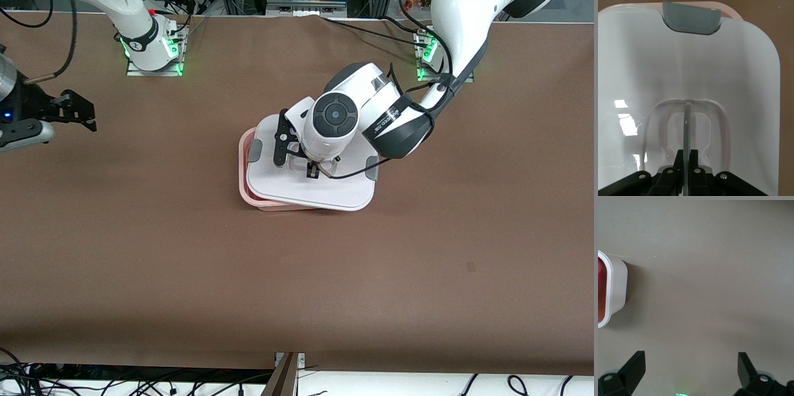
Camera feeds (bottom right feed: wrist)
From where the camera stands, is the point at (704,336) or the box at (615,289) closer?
the box at (615,289)
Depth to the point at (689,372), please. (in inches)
~25.3 in
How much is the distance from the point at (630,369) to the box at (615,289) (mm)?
~423 mm
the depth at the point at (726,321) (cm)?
~58.9 cm
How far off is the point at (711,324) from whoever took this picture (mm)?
~597 mm
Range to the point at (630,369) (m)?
~0.121 m
